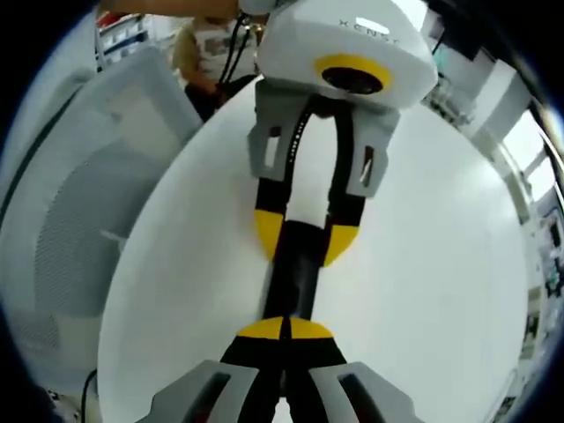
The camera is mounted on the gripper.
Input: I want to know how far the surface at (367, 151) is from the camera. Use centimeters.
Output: 10.7 cm, roughly.
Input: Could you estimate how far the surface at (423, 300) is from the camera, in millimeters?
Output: Approximately 158 mm.
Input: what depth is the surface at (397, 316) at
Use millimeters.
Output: It's 149 mm away.
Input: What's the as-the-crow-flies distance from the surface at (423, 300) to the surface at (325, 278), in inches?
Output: They're about 5.1 in apart.
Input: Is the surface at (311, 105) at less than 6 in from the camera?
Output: yes
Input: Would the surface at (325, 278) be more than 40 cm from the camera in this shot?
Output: no
